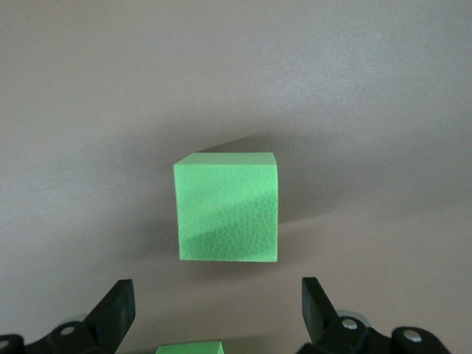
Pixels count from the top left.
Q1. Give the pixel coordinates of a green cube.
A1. column 227, row 207

